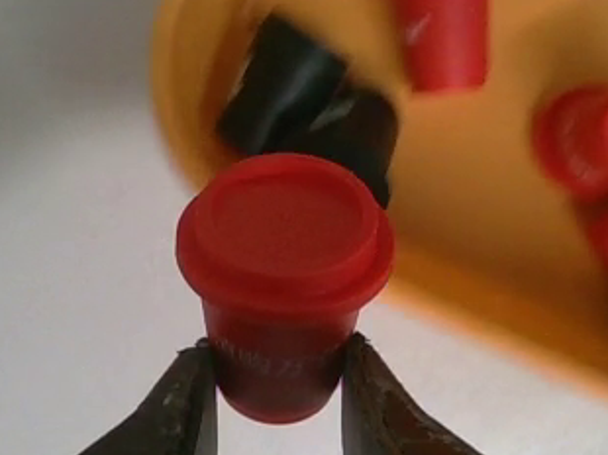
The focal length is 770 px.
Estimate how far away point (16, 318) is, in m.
0.27
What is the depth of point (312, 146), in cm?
22.2
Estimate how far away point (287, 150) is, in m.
0.23
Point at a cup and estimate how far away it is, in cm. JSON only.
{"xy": [285, 246], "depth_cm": 12.2}
